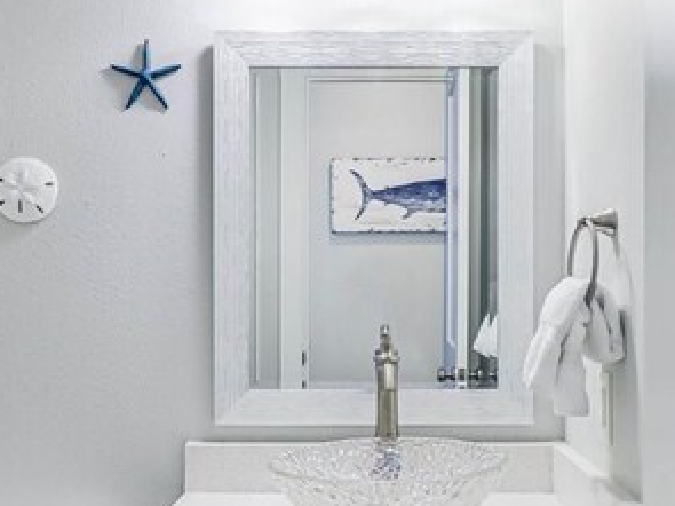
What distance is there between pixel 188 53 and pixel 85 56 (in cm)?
20

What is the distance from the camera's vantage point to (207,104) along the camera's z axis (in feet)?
6.05

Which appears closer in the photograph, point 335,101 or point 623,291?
point 623,291

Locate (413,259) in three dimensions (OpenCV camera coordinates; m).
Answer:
(0.15, 0.01, 1.82)

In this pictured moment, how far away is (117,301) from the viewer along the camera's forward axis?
182 cm

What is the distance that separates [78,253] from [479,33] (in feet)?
2.92

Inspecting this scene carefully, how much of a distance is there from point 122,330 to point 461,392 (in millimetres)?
674

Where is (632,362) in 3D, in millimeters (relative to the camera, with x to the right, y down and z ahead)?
(429, 159, 1311)

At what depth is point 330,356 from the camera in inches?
71.5

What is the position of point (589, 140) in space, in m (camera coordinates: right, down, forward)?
(0.44, -0.19, 1.60)

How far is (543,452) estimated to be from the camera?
175cm

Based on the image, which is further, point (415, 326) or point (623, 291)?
point (415, 326)

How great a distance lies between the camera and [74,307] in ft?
5.98

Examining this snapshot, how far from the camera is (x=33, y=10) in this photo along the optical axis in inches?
73.2

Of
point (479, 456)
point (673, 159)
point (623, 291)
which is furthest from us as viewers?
point (479, 456)

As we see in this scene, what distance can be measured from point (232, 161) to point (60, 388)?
1.81 feet

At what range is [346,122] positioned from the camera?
184 cm

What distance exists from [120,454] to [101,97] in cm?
70

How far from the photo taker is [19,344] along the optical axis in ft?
5.97

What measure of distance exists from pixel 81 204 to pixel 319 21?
59cm

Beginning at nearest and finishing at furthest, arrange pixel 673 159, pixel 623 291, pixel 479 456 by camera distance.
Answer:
pixel 673 159, pixel 623 291, pixel 479 456

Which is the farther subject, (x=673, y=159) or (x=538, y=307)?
(x=538, y=307)

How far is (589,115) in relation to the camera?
160 centimetres
